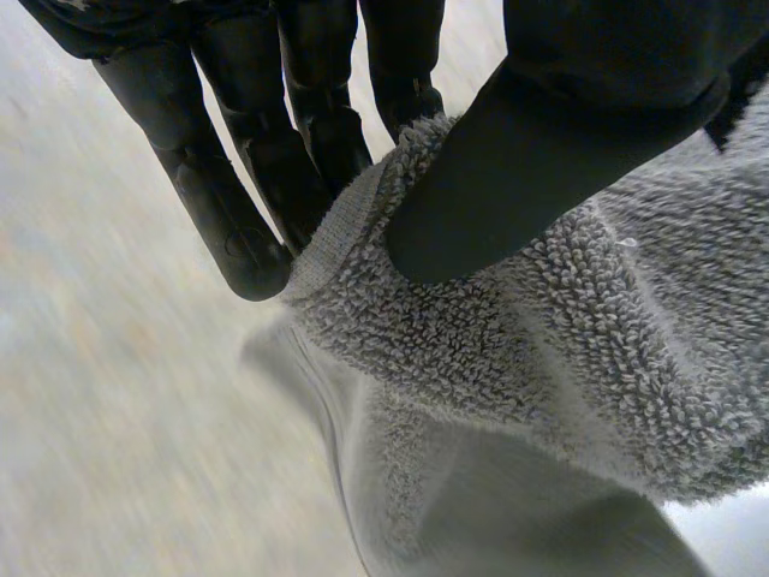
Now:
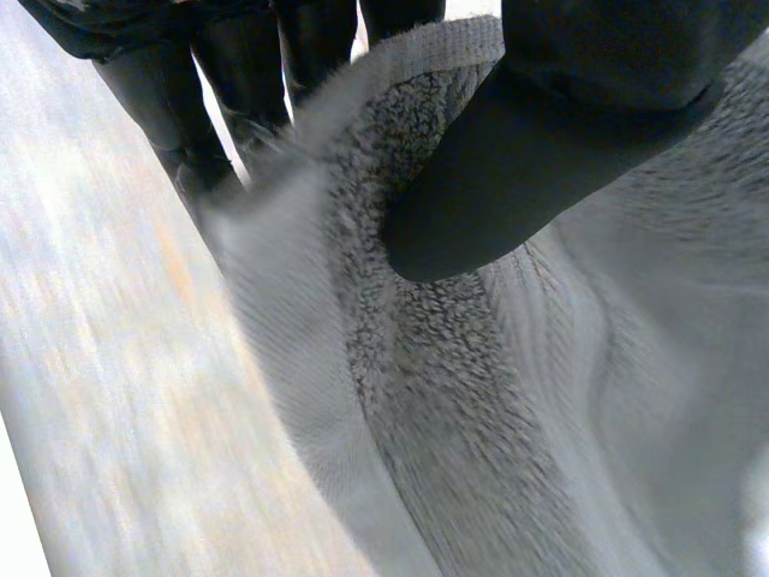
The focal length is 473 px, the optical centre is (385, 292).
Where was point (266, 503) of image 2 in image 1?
[83, 454]
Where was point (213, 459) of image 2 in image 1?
[27, 415]
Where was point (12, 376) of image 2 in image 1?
out of view
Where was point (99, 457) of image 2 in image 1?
out of view
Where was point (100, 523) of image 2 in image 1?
out of view
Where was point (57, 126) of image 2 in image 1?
out of view
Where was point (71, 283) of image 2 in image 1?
out of view
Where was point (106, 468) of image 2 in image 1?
out of view
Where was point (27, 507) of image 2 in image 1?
out of view
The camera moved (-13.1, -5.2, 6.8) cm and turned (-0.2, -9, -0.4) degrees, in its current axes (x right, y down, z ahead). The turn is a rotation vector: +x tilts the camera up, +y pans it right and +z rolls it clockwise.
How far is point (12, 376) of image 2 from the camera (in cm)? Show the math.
In image 1: out of view, so can't triangulate
Depth: about 52.1 cm
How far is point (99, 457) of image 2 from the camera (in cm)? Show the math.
In image 1: out of view, so can't triangulate
Depth: about 51.5 cm
